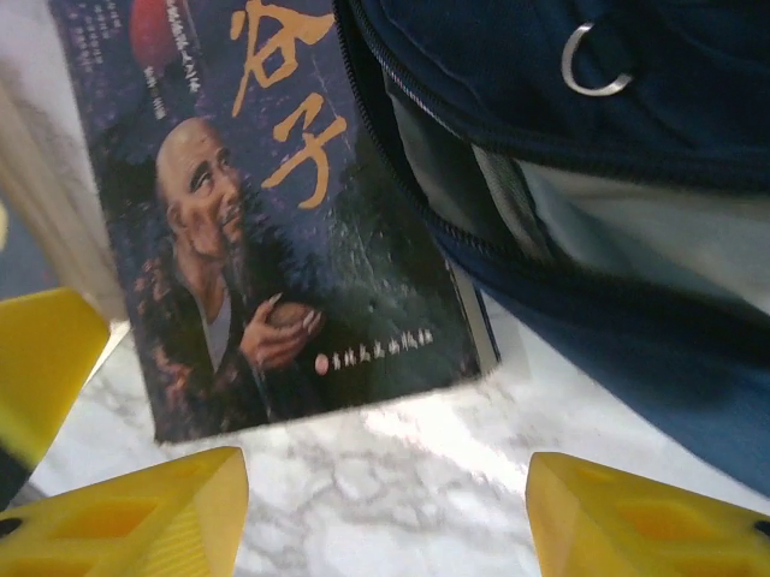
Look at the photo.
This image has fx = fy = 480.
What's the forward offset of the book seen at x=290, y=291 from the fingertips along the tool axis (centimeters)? Close to 7.4cm.
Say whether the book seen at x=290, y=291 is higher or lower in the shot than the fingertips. In the shot, the book seen at x=290, y=291 appears higher than the fingertips.
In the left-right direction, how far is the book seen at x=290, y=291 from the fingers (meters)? Something like 0.033m to the left.
